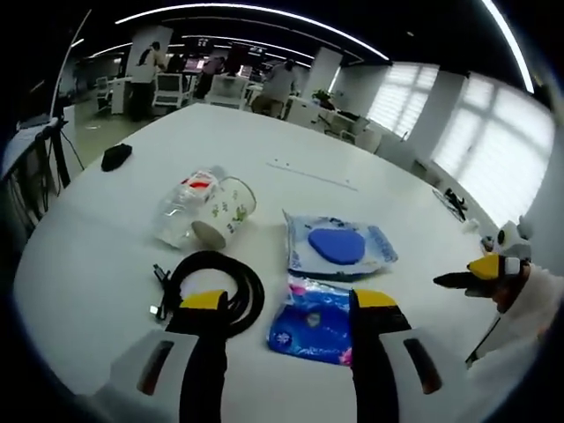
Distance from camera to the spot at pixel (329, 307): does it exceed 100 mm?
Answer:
yes
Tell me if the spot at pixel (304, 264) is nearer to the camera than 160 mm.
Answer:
no
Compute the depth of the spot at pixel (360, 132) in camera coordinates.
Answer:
Its depth is about 2789 mm.
